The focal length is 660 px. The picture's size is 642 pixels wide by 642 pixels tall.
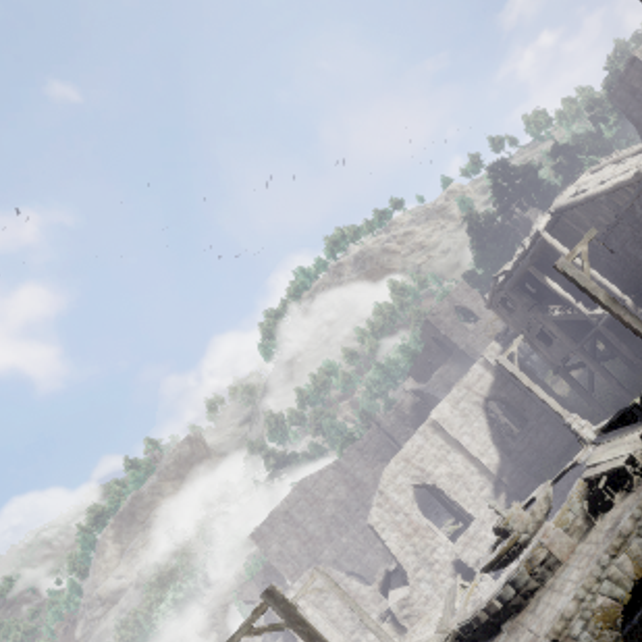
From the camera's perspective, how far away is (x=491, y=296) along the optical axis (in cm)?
3727

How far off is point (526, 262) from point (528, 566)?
20856mm

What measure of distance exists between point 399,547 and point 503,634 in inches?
903

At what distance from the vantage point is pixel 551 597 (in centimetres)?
1481

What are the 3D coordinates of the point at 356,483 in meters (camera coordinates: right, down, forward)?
(3.75, 13.74, 59.42)

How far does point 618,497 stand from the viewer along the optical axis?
606 inches

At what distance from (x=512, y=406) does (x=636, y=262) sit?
12688 millimetres

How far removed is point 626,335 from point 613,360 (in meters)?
6.53

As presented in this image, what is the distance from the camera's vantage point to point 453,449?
39.8m

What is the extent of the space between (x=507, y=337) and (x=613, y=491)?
40.3 m

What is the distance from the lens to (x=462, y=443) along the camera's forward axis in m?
39.5

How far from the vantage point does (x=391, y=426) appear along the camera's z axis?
69.5 m

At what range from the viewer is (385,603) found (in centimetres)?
4719

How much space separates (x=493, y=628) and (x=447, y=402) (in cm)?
2410

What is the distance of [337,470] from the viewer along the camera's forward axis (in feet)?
197

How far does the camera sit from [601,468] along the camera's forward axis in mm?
15903

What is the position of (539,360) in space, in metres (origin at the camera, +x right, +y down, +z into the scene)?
(20.53, 3.56, 59.30)

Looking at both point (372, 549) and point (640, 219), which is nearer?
point (640, 219)

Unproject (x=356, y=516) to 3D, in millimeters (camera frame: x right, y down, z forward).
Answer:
(3712, 16310, 58645)
